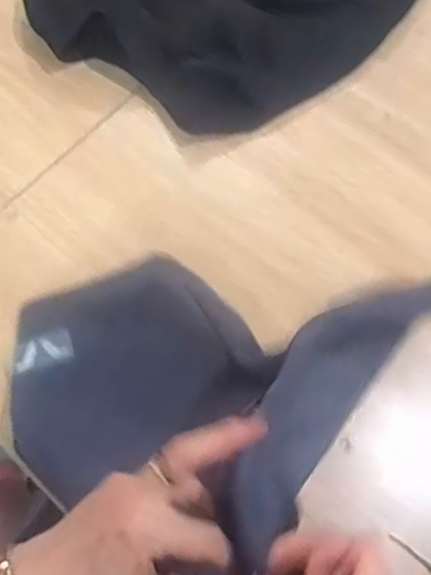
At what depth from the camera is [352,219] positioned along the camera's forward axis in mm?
611

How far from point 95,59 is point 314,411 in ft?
1.493

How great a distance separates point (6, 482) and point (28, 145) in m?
0.615

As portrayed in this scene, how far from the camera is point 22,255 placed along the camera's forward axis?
0.583 m

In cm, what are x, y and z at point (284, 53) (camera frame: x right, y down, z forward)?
(7.0, -24.3, 63.3)

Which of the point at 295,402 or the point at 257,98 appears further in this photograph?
the point at 257,98

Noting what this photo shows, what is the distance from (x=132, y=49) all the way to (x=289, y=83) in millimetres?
171

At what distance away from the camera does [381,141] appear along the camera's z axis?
64.1 cm

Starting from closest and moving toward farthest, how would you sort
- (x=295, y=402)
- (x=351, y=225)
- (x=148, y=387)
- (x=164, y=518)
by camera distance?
(x=164, y=518) → (x=295, y=402) → (x=148, y=387) → (x=351, y=225)

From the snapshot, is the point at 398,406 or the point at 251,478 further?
the point at 398,406

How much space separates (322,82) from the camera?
2.142ft

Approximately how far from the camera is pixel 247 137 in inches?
25.25

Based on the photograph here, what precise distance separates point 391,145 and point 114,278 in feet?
1.042

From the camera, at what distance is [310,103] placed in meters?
0.650

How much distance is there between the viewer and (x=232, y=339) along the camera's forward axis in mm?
522

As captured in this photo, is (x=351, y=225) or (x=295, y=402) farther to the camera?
(x=351, y=225)

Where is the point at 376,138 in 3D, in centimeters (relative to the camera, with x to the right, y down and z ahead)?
(16.4, -15.5, 64.1)

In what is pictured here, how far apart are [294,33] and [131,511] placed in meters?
0.499

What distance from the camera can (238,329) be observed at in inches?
20.54

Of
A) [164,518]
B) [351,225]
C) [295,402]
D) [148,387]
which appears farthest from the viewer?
[351,225]

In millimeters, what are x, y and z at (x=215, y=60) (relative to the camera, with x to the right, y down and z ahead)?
(-1, -239, 637)

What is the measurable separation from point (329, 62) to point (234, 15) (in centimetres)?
11.2

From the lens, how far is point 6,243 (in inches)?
23.12
